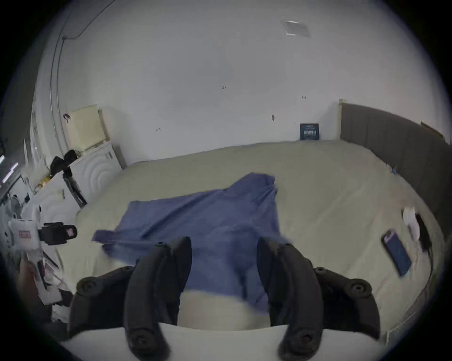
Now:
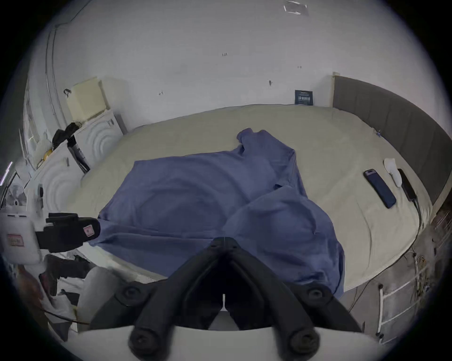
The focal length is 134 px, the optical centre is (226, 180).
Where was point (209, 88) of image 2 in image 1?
[208, 125]
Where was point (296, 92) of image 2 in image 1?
[302, 125]
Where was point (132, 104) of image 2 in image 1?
[131, 138]
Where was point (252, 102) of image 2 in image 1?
[254, 140]
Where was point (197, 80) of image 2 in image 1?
[195, 116]
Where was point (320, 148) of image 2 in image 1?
[334, 214]
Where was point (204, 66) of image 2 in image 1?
[202, 100]
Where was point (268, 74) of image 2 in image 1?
[271, 108]
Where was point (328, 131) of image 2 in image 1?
[342, 181]
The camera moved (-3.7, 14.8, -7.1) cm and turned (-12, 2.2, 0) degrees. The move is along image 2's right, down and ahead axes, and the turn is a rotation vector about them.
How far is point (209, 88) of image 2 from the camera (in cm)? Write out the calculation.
Match in image 1: (208, 125)
Lens distortion: too large to triangulate
Depth ≈ 95.5 cm
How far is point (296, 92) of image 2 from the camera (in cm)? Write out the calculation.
Match in image 1: (302, 125)
Lens distortion: too large to triangulate
Depth ≈ 88.9 cm
